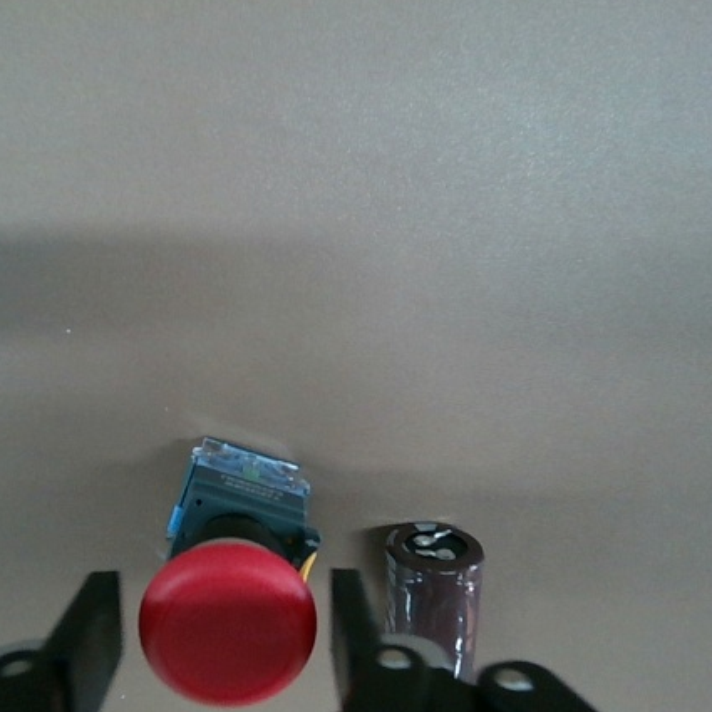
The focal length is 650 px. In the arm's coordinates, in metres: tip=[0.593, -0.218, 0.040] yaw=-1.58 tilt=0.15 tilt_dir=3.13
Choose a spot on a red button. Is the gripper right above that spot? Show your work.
Red button: pixel (230, 615)
Where the gripper would land: (225, 604)
Error right in the picture ≈ 0.003 m
Error up in the picture ≈ 0.015 m
Picture right, in the arm's axes = (cos(yaw), sin(yaw)) = (cos(-1.58), sin(-1.58)) = (-0.009, -1.000)
Picture up, in the arm's axes = (-sin(yaw), cos(yaw)) = (1.000, -0.009)
Move = error right · picture right + error up · picture up = 0.003 · (-0.009, -1.000) + 0.015 · (1.000, -0.009) = (0.015, -0.003) m
Goal = tip + move = (0.593, -0.218) + (0.015, -0.003) = (0.608, -0.221) m
Length of the move = √(0.015² + (-0.003)²) = 0.015 m
Lined up (within 0.02 m)? 0.015 < 0.02, so yes
